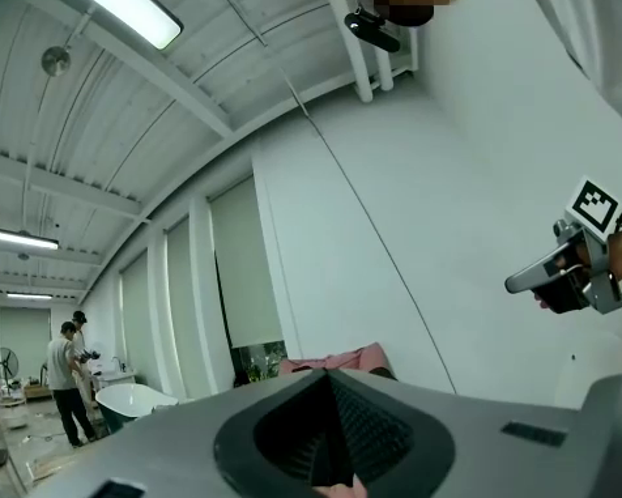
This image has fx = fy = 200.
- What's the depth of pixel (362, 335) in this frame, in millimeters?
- Pixel (362, 335) sits about 1086 mm away.
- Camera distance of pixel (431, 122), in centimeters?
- About 119 cm.
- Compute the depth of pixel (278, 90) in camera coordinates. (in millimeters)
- Looks like 1497 mm.
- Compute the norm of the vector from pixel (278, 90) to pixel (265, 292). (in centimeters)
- I get 178 cm.
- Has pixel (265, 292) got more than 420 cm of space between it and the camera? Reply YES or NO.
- NO.
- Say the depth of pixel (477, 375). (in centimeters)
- About 77 cm from the camera.
